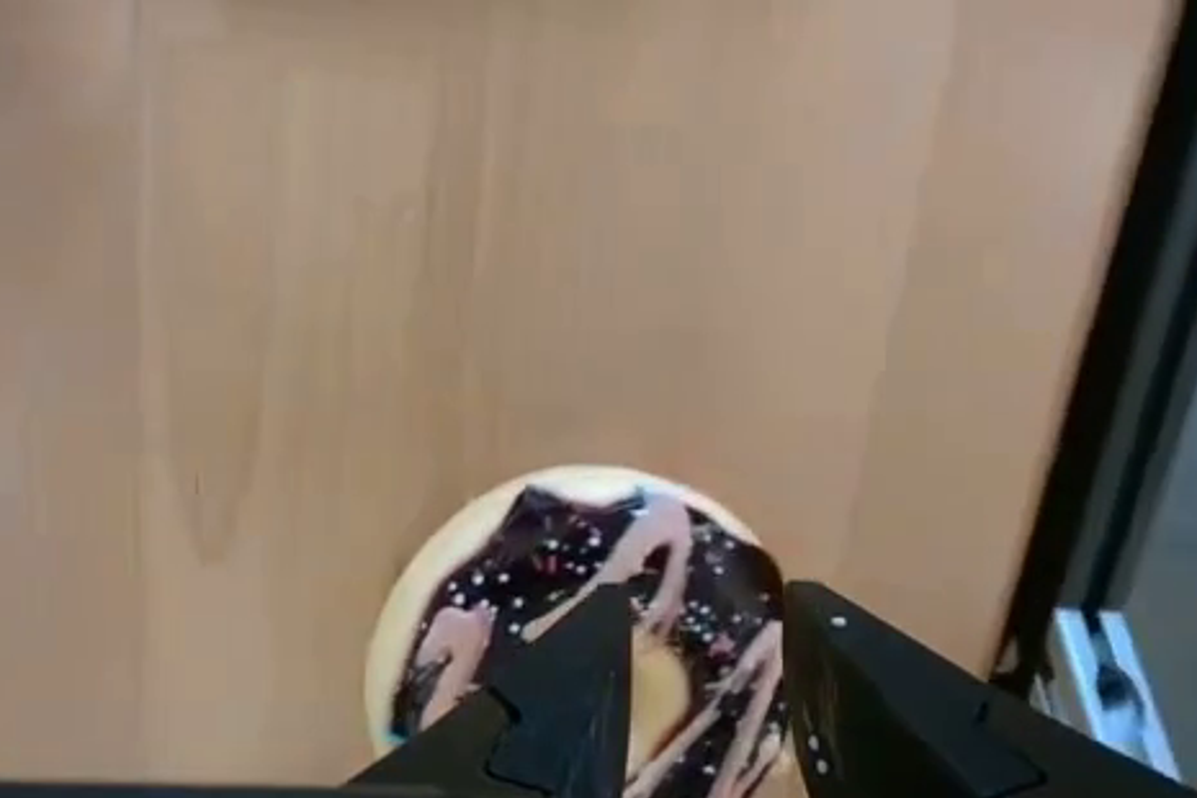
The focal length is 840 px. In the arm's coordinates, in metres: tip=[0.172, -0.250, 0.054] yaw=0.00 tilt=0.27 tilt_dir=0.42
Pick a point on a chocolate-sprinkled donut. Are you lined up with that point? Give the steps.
Chocolate-sprinkled donut: pixel (577, 547)
Going straight down, the gripper lands at: (599, 518)
Error right in the picture ≈ -0.004 m
Error up in the picture ≈ -0.005 m
Picture right, in the arm's axes = (cos(yaw), sin(yaw)) = (cos(0.00), sin(0.00)) = (1.000, 0.000)
Picture up, in the arm's axes = (-sin(yaw), cos(yaw)) = (0.000, 1.000)
Move = error right × picture right + error up × picture up = -0.004 × (1.000, 0.000) + (-0.005) × (0.000, 1.000) = (-0.004, -0.005) m
New position = tip + move = (0.172, -0.250) + (-0.004, -0.005) = (0.168, -0.255) m
Length of the move = √((-0.004)² + (-0.005)²) = 0.006 m
Lined up (within 0.02 m)? 0.006 < 0.02, so yes
